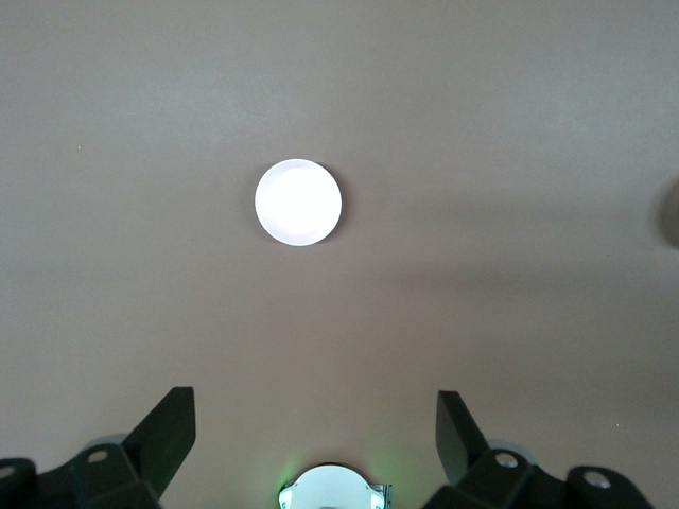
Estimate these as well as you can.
**Question:** For this image, is the camera closer to the point at column 330, row 246 or not, when compared with the point at column 97, row 435?
Options: Yes | No
**Answer:** Yes

**Question:** For this image, is the camera closer to the point at column 412, row 388 or not, when compared with the point at column 125, row 40?
Options: No | Yes
**Answer:** No

**Question:** For this image, is the camera closer to the point at column 344, row 461 or not, when compared with the point at column 336, row 79?
Options: Yes | No
**Answer:** No

**Question:** How far back from the lens is the point at column 155, row 88?
Options: 24.4 centimeters | 37.5 centimeters | 15.9 centimeters | 57.7 centimeters
**Answer:** 57.7 centimeters

